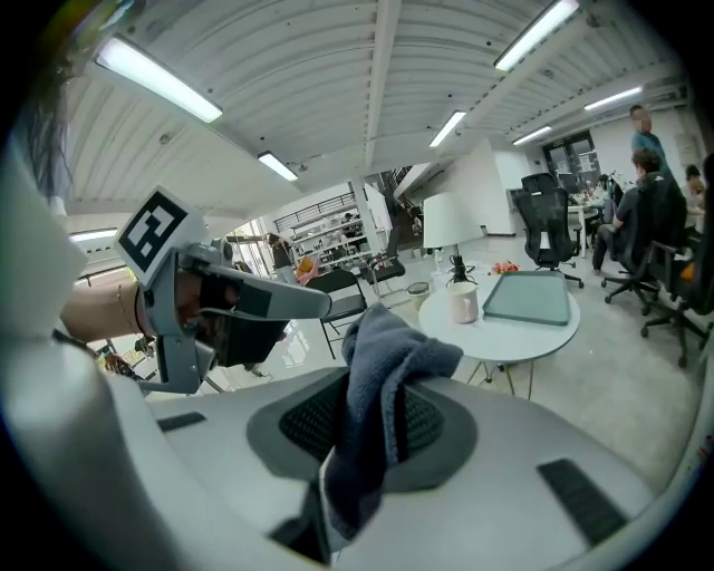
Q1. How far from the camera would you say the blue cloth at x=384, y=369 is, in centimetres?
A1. Maybe 8.6cm.

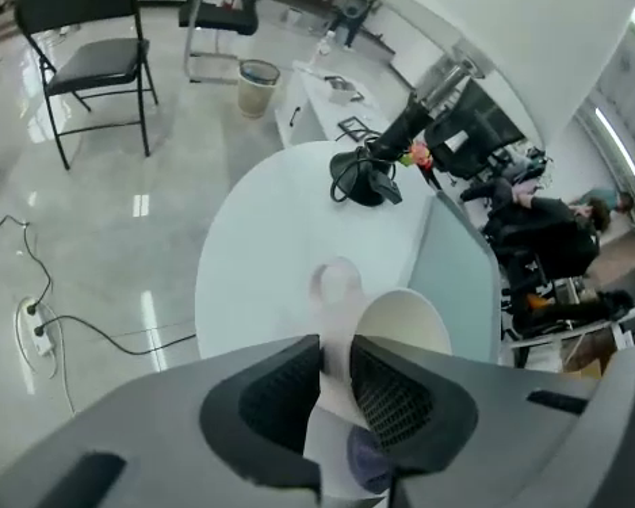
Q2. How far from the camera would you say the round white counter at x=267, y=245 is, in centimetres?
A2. Maybe 18.9cm.

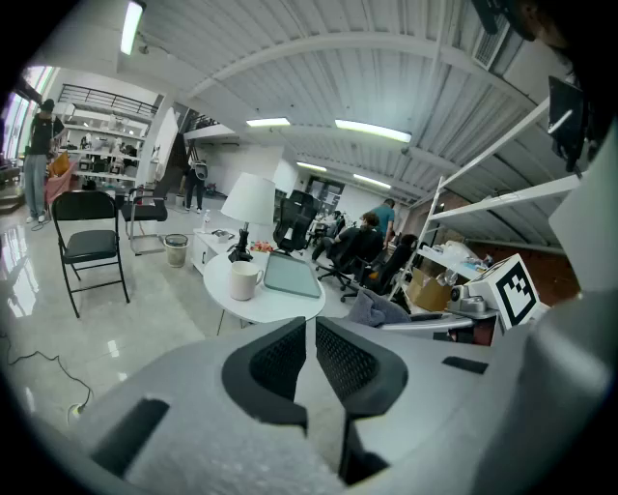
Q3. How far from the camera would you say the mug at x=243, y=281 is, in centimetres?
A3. Maybe 37.9cm.

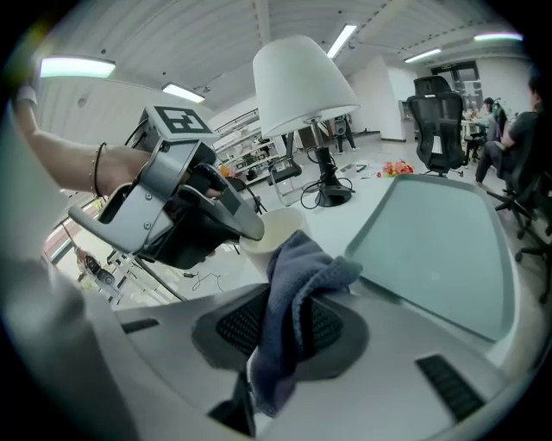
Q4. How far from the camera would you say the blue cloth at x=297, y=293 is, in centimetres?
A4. Maybe 8.7cm.

